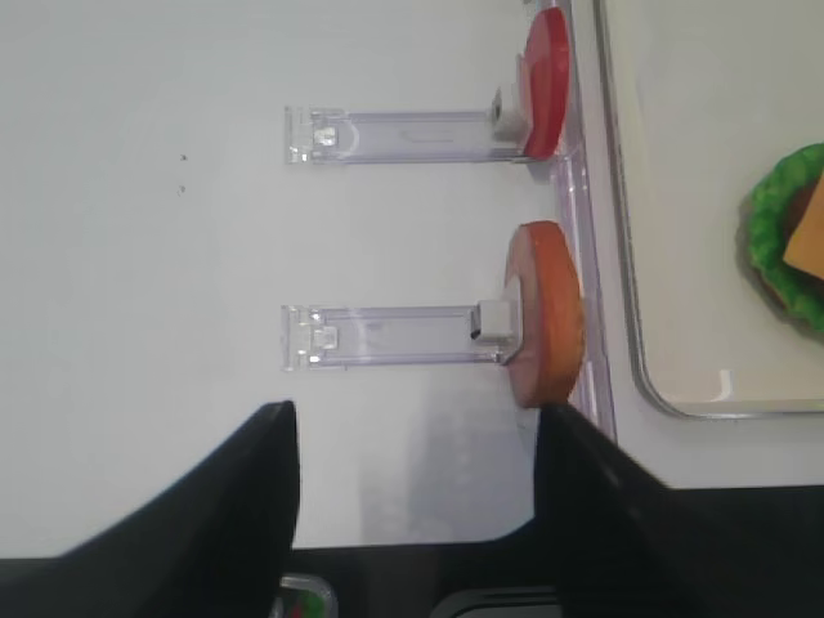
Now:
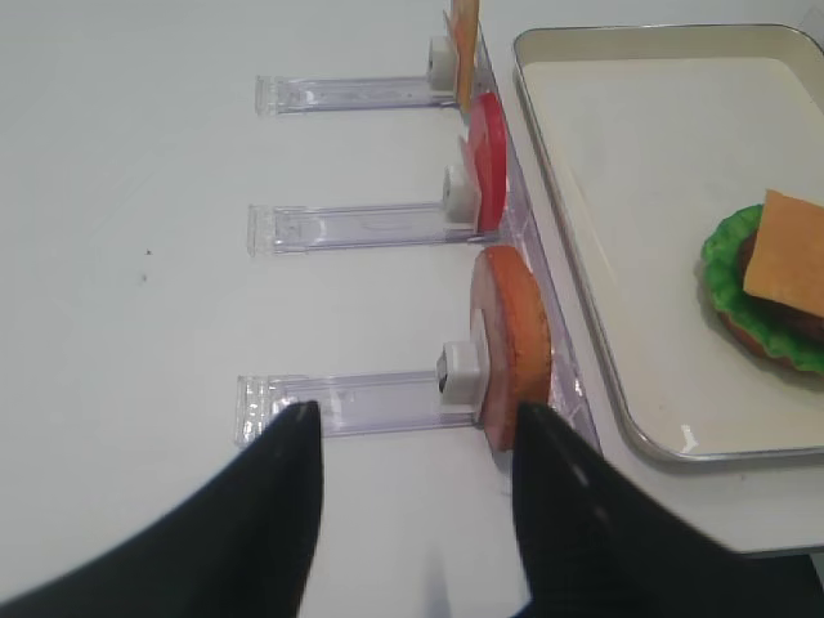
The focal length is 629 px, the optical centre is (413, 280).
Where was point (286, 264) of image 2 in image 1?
[324, 179]
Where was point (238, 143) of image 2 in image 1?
[269, 19]
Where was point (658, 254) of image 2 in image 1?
[707, 187]
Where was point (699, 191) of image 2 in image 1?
[767, 110]
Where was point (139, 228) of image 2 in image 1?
[172, 127]
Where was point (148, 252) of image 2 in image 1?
[183, 157]
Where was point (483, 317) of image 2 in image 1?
[521, 288]
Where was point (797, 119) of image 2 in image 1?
out of view
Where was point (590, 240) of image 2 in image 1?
[639, 166]
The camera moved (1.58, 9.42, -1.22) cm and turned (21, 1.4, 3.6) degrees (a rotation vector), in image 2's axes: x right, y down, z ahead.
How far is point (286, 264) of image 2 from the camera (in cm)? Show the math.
Match in image 1: (324, 179)
Lens distortion: small
Corrected for the turn = (324, 179) rotated by (-21, -1.4, -3.6) degrees = (308, 419)
Shift in y = 419 - 264 = 155 px
Pixels from centre = 419 - 280 = 139 px
Depth = (focal length · move down - pixels from centre · move ahead) / shift = (629 · 9.42 - 139 · (-1.22)) / 155 = (5925.18 - (-169.58)) / 155 = 6094.76 / 155 = 39.3 cm
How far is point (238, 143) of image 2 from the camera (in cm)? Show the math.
Match in image 1: (269, 19)
Lens distortion: small
Corrected for the turn = (269, 19) rotated by (-21, -1.4, -3.6) degrees = (256, 271)
Shift in y = 271 - 143 = 128 px
Pixels from centre = 271 - 280 = -9 px
Depth = (focal length · move down - pixels from centre · move ahead) / shift = (629 · 9.42 - (-9) · (-1.22)) / 128 = (5925.18 - 10.98) / 128 = 5914.2 / 128 = 46.2 cm
